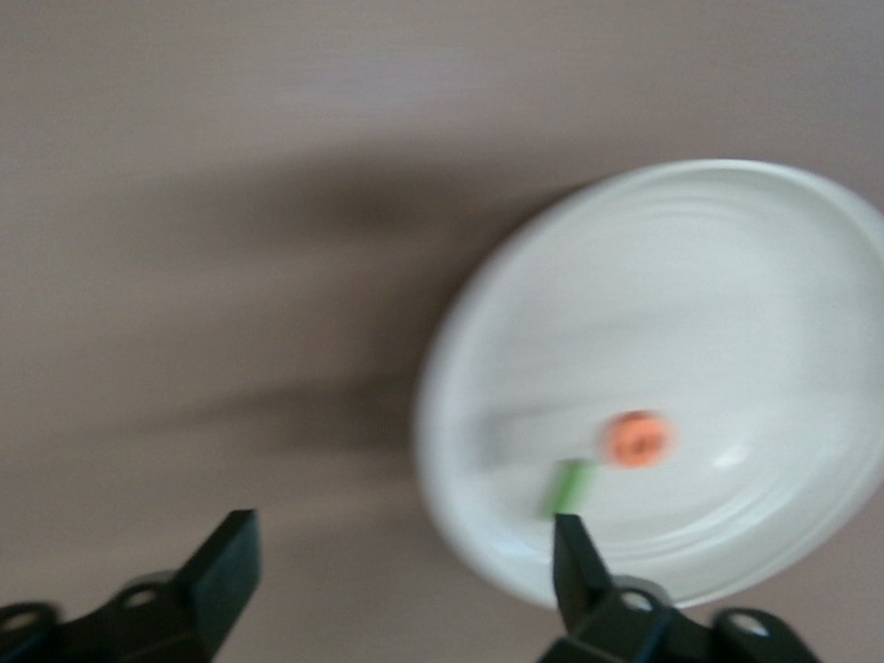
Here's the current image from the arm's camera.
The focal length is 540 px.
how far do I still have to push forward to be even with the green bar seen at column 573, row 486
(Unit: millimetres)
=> 73 millimetres in the pointing direction.
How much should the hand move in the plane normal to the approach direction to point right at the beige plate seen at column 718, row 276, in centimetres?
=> Go 12.0 centimetres right and 7.6 centimetres up.
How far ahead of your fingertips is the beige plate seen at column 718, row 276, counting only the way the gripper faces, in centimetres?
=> 5.6 centimetres from the fingertips.
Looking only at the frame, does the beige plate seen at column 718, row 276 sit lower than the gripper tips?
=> No.
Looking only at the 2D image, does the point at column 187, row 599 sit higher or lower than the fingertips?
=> In the 2D image, the point at column 187, row 599 appears lower than the fingertips.
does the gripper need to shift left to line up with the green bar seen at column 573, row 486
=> No.
